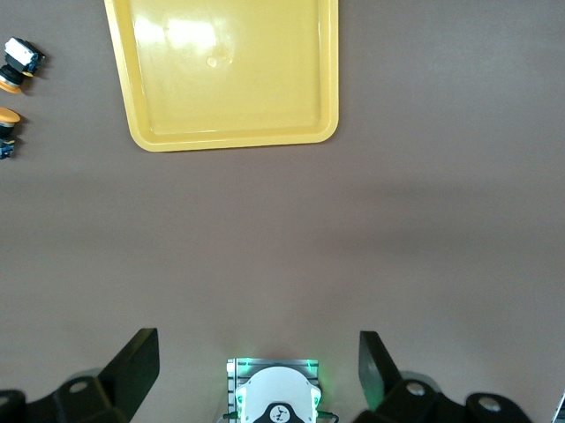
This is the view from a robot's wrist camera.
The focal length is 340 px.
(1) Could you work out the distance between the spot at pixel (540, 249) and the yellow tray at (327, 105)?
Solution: About 19.7 in.
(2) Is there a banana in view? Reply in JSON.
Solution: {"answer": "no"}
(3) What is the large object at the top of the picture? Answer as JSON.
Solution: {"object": "yellow tray"}
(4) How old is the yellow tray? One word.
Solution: Unknown
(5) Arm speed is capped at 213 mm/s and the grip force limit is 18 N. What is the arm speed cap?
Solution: The arm speed is capped at 213 mm/s.
